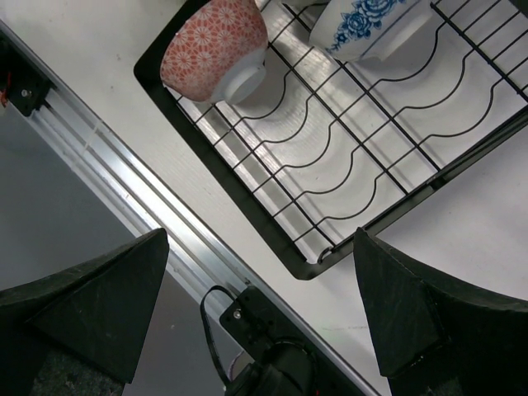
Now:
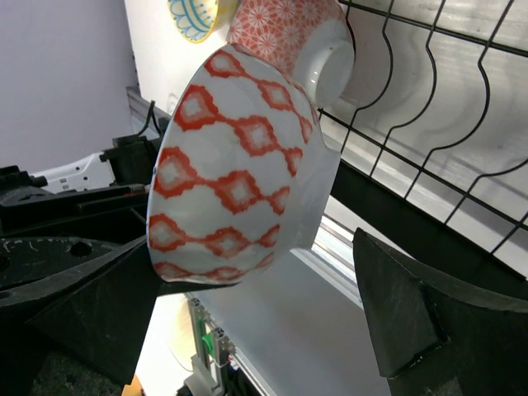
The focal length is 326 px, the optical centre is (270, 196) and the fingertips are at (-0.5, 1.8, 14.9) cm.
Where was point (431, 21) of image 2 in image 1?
[313, 88]
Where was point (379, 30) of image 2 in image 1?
[283, 74]
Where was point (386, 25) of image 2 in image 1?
[288, 74]
